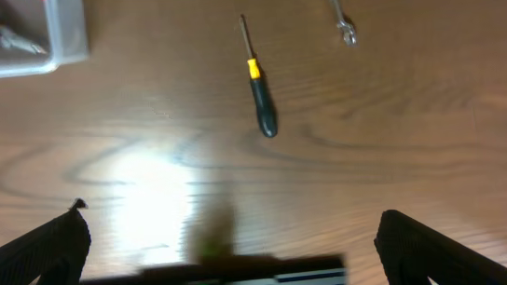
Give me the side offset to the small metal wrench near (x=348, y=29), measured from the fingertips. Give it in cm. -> 14.2 cm right
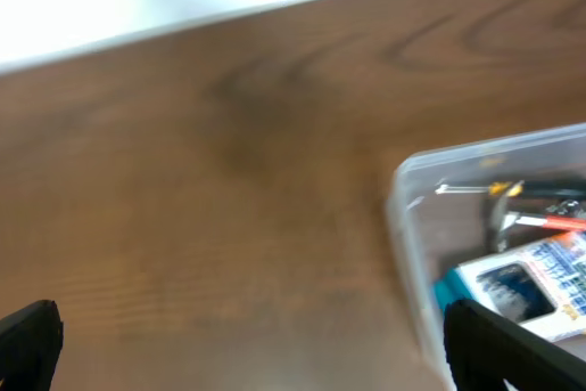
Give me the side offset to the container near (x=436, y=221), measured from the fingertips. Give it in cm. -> 17.7 cm right
